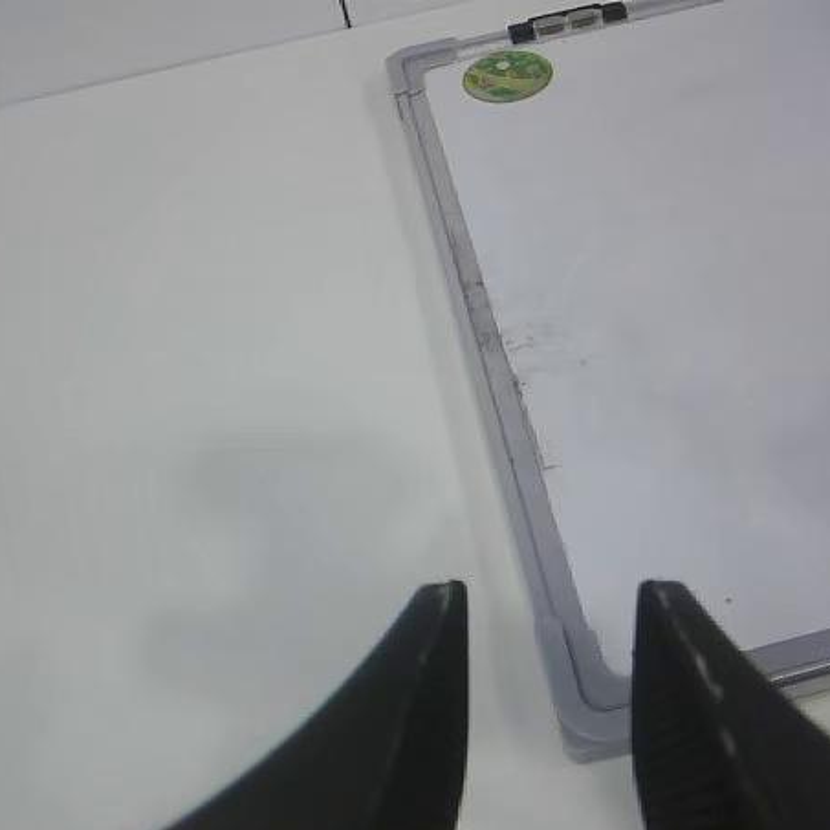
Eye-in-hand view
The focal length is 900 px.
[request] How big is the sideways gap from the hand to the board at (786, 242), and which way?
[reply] 11.8 centimeters to the right
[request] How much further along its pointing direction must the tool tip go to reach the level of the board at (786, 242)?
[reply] 34.0 centimeters
